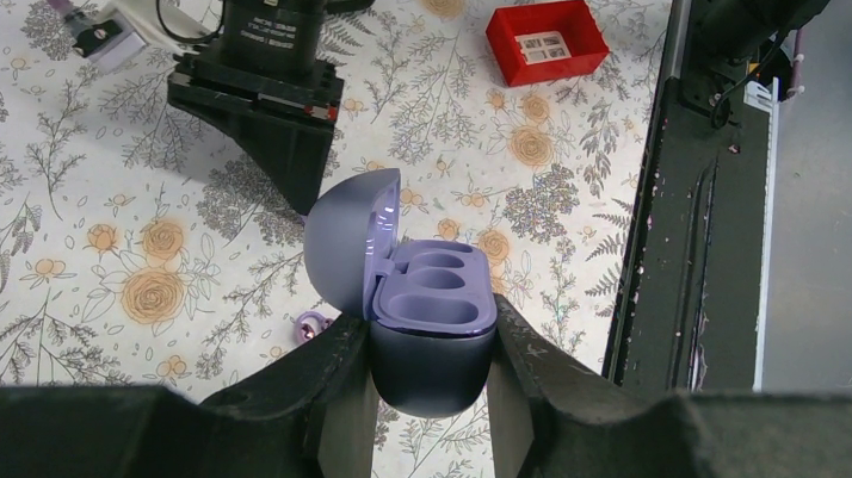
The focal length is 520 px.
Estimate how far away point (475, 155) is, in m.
0.448
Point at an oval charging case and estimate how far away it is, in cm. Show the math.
Position in the image: (411, 285)
Opposite edges: (344, 181), (476, 397)
Size in the image = √((476 − 344)² + (397 − 181)²) = 253 px
Actual size ≈ 5.6 cm
Depth = focal length × actual size / size in the image = 520 × 5.6 / 253 = 11.5 cm
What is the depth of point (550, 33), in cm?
51.2
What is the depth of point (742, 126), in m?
0.528
